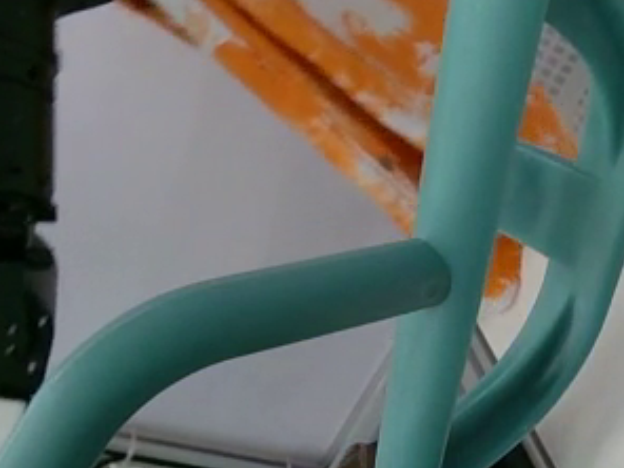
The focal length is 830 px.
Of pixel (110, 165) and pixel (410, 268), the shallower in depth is pixel (410, 268).
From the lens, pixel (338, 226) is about 78.5 cm away.
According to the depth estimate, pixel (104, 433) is 8.8 cm from the camera.
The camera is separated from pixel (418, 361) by 9.1 cm.
